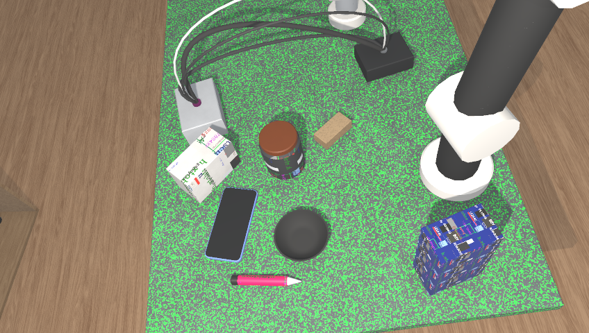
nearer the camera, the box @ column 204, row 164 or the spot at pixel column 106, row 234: box @ column 204, row 164
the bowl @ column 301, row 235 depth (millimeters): 901
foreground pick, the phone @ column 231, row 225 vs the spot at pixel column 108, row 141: phone @ column 231, row 225
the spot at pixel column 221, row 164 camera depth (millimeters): 958
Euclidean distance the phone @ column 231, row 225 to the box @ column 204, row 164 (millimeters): 131
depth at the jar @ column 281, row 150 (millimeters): 883
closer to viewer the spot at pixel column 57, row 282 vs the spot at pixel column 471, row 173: spot at pixel column 471, row 173
